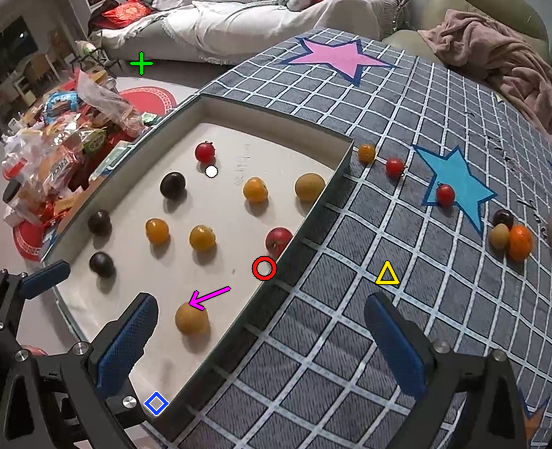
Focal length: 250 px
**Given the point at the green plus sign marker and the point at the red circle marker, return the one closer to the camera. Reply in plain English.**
The point at the red circle marker sits closer.

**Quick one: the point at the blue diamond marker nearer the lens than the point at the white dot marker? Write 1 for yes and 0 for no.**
1

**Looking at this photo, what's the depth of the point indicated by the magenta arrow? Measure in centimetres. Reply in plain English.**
Its depth is about 16.8 centimetres.

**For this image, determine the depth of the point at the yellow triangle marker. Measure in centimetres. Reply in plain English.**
Estimated at 19.2 centimetres.

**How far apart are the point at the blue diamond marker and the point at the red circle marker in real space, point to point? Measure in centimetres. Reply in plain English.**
About 15.1 centimetres apart.

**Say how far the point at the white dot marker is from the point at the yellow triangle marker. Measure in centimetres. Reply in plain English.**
I get 19.9 centimetres.

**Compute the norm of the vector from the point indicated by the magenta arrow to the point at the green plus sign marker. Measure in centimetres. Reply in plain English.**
Close to 261.9 centimetres.

